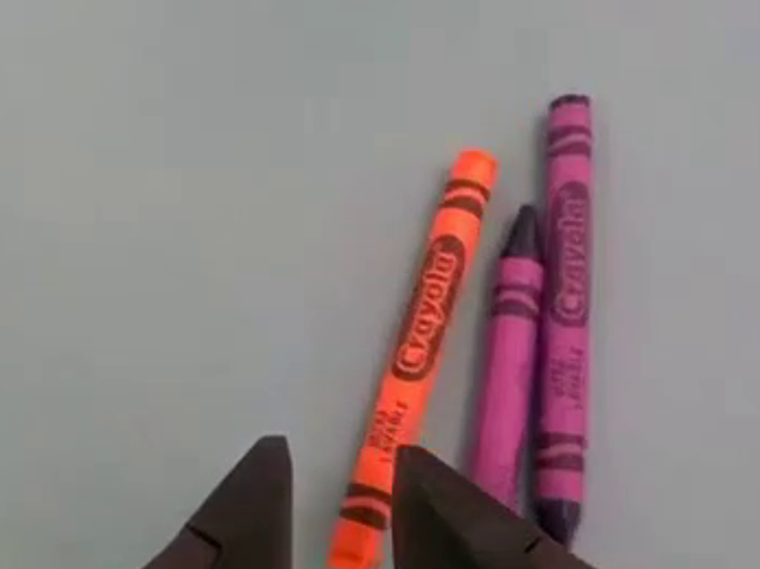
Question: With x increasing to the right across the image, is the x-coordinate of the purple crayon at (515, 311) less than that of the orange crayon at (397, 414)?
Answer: no

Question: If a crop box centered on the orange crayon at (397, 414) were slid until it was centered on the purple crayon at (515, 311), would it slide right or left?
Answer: right

